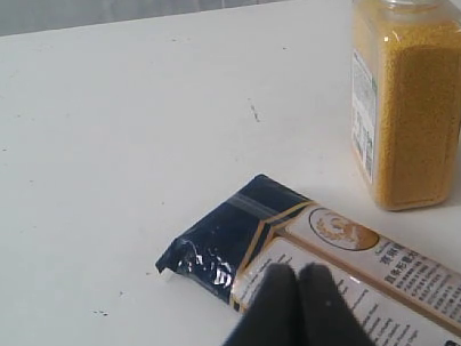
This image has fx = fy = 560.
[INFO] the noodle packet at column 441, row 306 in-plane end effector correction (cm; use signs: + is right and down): (7.1, 9.2)
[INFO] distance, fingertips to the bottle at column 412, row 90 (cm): 22.2
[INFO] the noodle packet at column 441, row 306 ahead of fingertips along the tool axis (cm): 12.8
